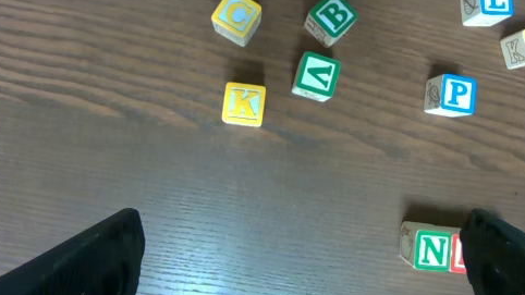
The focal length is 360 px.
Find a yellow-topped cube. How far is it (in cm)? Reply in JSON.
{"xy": [245, 95], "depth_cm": 26.8}
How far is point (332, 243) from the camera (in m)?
0.294
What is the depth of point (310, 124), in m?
0.303
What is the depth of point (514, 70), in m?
0.333
